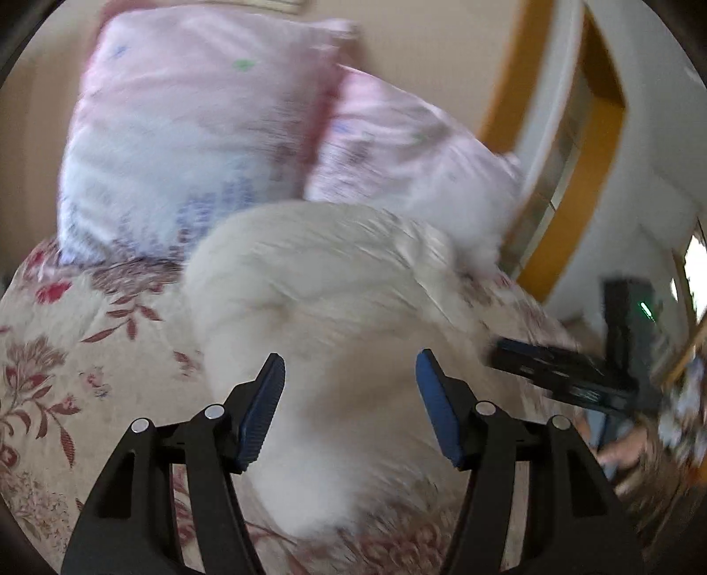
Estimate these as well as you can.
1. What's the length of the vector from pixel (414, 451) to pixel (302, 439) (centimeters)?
Around 6.8 centimeters.
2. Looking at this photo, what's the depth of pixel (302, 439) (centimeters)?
Around 13.2 centimeters.
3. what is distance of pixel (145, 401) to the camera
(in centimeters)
About 16.3 centimeters.
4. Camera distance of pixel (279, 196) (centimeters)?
Pixel (279, 196) sits about 37.4 centimeters away.
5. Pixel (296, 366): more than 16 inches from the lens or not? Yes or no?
No
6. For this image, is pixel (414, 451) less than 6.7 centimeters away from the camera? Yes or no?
No
